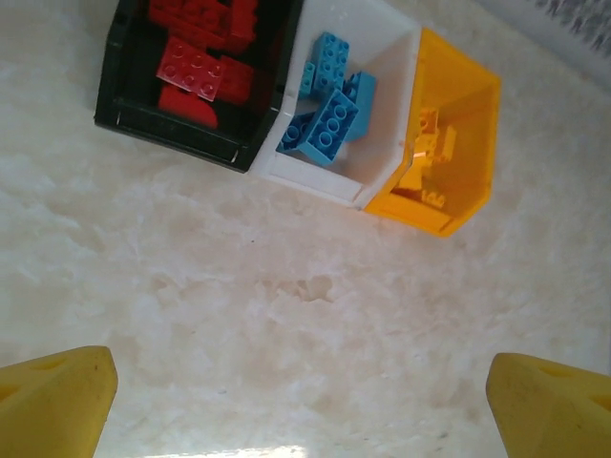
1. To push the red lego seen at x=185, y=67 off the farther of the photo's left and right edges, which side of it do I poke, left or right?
left
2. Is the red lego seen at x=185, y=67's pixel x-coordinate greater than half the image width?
no
